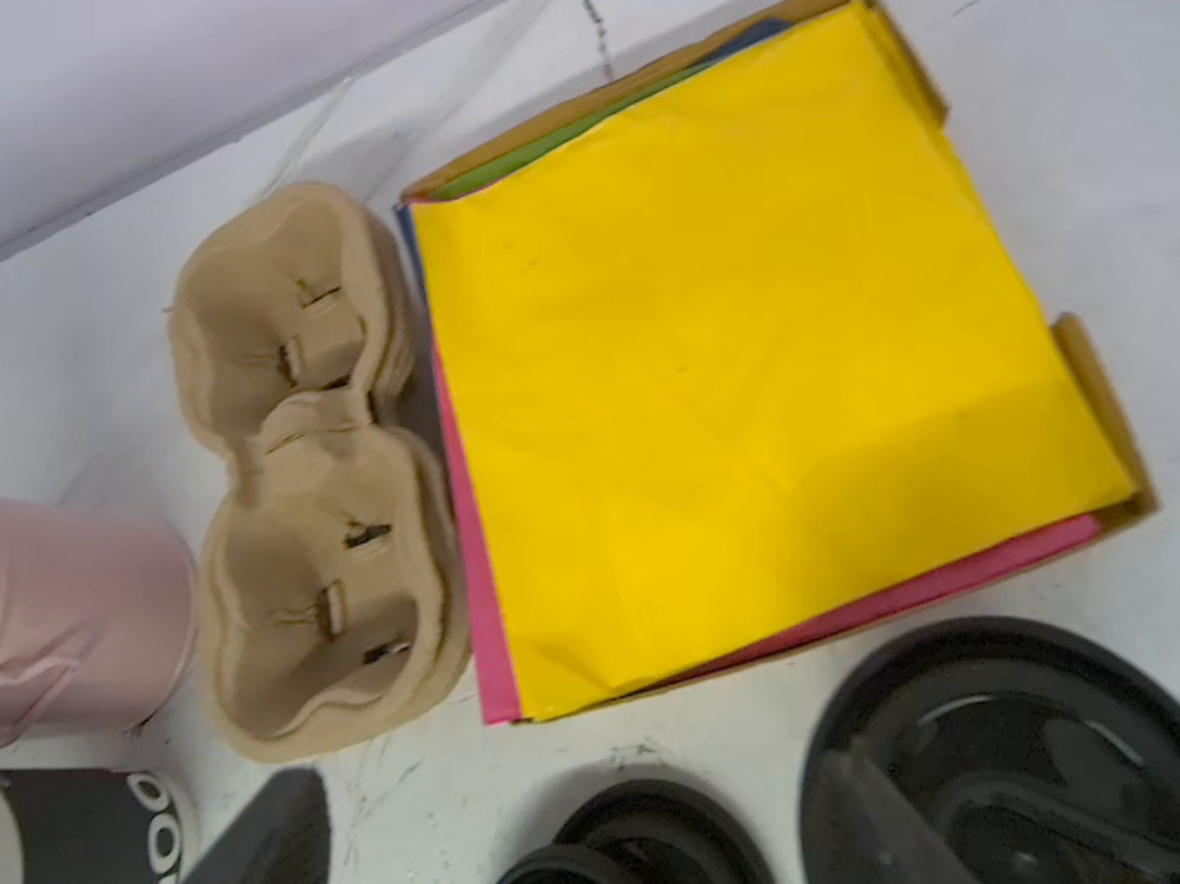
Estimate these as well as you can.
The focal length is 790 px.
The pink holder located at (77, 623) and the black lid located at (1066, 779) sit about 13.1 inches from each other.
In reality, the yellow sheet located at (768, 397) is 7.9 inches wide.
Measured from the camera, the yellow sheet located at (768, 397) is 10.7 inches away.
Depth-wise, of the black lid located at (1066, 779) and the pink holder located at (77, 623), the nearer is the black lid.
